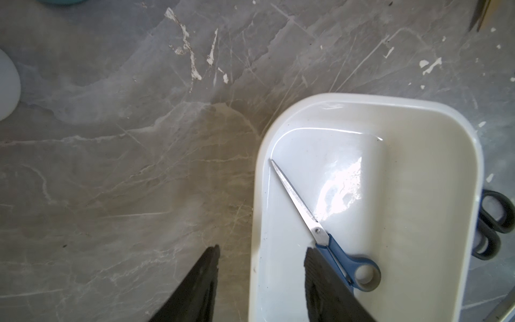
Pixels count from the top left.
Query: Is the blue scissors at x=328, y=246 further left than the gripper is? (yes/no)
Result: no
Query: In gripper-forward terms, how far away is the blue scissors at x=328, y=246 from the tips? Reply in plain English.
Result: About 0.068 metres, forward only.
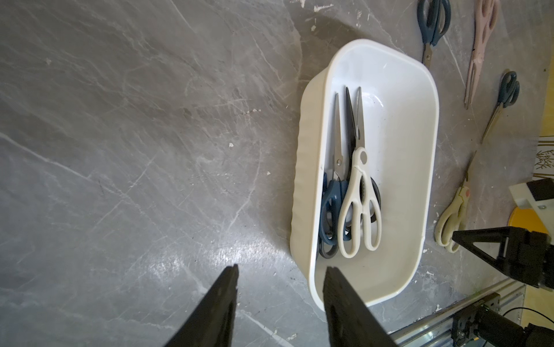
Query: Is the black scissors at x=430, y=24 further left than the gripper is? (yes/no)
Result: no
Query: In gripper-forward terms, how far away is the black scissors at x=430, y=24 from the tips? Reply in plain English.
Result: About 0.294 metres, forward only.
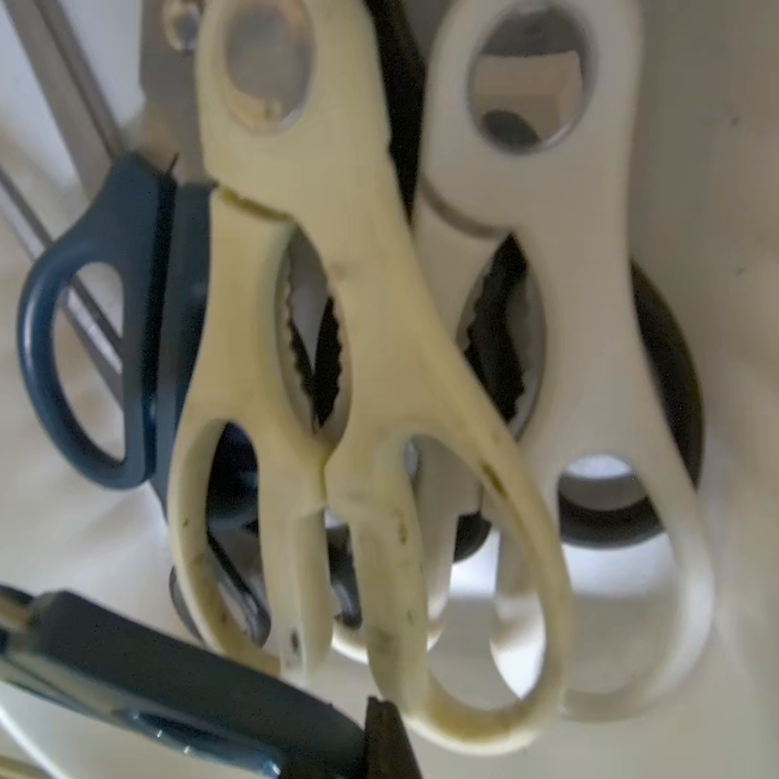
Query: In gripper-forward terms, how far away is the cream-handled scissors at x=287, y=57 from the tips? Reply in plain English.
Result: About 0.013 metres, forward only.
